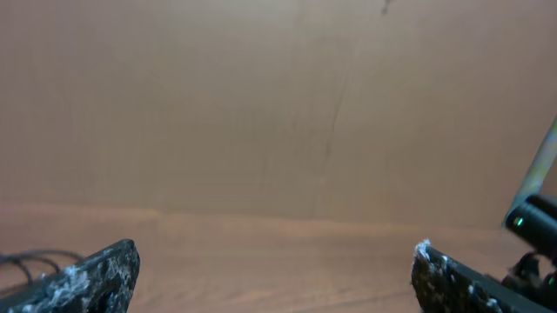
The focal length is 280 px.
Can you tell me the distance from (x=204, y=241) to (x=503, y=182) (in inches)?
35.48

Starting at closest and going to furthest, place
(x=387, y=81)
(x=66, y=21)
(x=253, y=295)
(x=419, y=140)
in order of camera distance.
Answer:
(x=253, y=295), (x=66, y=21), (x=387, y=81), (x=419, y=140)

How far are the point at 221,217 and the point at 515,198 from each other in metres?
0.929

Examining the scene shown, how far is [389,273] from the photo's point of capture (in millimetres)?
564

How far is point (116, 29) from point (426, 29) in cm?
67.2

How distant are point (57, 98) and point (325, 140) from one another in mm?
562

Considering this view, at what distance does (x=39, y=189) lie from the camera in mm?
566

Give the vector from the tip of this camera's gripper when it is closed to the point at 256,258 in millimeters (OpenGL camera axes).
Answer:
(-42, -157, -435)

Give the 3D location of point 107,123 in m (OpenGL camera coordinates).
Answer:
(-0.344, 0.067, -0.563)

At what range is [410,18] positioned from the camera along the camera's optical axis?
25.59 inches

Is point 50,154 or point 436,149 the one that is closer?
point 50,154

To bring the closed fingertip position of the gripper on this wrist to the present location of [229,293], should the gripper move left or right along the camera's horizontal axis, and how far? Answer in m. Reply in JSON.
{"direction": "left", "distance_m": 0.076}

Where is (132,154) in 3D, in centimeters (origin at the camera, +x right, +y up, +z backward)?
(-30.7, 0.7, -59.0)

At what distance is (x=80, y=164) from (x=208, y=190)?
0.263 metres

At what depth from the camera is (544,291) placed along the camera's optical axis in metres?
0.358

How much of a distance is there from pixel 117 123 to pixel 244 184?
294 millimetres

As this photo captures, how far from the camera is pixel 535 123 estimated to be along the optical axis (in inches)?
32.60

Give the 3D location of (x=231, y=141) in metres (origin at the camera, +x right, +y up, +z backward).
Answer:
(-0.105, 0.036, -0.633)

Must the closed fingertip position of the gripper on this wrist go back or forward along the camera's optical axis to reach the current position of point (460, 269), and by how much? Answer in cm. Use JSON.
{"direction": "back", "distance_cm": 2.2}

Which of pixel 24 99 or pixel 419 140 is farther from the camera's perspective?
pixel 419 140

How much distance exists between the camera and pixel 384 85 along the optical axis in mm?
683

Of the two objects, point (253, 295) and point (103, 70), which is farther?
point (103, 70)

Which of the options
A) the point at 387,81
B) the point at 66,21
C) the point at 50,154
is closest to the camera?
the point at 66,21

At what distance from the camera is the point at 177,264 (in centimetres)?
47.2

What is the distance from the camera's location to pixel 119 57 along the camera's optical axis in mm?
537

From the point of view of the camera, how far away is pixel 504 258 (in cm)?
71.7

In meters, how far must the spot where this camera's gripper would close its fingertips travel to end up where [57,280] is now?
0.059
